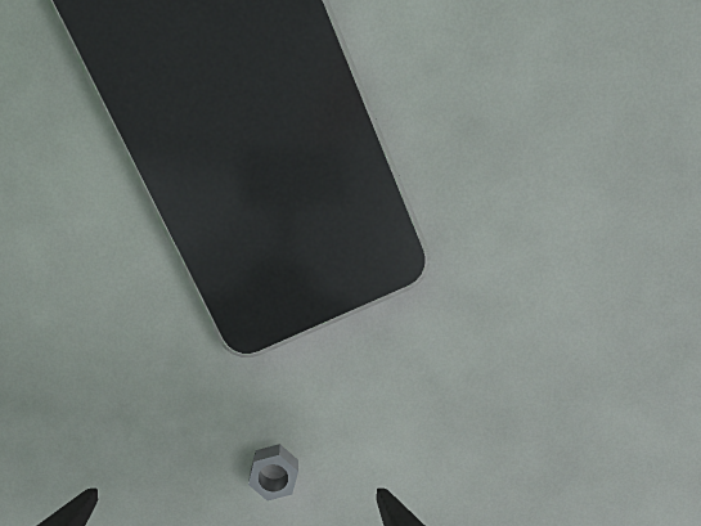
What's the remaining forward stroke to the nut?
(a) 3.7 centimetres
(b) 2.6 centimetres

a

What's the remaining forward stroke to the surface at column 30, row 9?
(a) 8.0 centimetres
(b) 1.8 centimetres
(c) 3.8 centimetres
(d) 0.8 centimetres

c

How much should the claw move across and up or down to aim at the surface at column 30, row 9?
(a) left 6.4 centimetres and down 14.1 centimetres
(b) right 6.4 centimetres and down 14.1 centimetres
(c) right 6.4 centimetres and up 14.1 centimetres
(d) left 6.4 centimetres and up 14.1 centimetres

d

